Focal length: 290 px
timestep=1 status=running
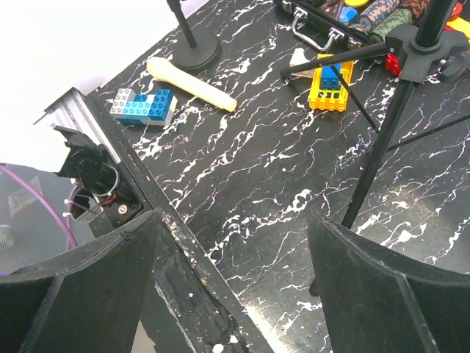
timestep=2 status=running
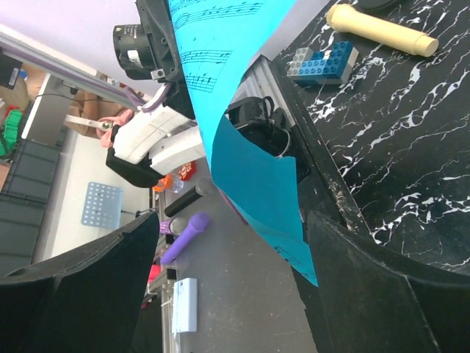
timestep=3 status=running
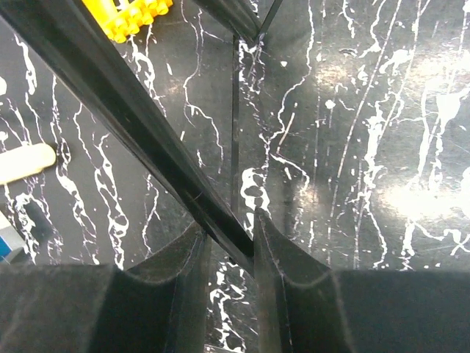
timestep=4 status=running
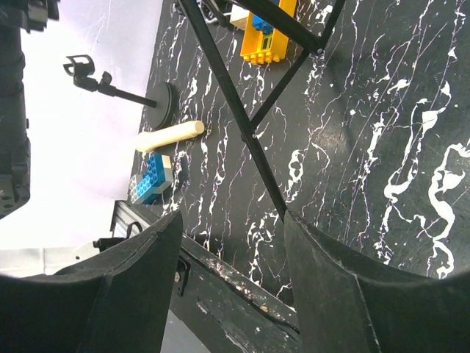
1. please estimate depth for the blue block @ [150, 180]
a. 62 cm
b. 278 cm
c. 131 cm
a. 62 cm
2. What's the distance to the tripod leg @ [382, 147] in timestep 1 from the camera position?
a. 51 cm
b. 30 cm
b. 30 cm
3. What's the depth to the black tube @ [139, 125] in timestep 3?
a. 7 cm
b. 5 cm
a. 7 cm
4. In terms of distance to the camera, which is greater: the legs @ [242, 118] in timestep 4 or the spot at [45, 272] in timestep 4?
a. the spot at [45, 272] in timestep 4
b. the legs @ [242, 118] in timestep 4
a. the spot at [45, 272] in timestep 4
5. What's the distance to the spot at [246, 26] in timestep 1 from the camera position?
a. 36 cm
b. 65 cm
b. 65 cm
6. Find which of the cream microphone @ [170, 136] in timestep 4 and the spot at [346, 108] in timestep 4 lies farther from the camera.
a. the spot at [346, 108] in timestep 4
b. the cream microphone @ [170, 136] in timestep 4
b. the cream microphone @ [170, 136] in timestep 4
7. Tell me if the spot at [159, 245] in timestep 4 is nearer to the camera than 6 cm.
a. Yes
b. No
b. No
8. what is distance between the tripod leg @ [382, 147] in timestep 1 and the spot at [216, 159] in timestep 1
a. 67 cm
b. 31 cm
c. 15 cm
b. 31 cm
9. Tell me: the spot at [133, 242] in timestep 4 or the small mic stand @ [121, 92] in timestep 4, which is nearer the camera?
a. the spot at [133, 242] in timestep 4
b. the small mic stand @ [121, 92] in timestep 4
a. the spot at [133, 242] in timestep 4
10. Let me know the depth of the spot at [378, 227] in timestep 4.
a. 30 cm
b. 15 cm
a. 30 cm
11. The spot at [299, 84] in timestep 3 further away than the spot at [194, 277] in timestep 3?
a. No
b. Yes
b. Yes
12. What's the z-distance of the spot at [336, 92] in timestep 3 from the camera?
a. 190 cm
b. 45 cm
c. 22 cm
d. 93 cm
c. 22 cm
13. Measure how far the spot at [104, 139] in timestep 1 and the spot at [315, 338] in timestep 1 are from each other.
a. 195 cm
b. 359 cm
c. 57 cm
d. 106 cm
c. 57 cm
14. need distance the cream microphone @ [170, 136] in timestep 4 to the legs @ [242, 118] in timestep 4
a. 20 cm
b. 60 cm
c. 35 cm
c. 35 cm
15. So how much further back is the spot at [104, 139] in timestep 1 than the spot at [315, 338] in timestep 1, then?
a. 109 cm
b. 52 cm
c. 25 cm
c. 25 cm
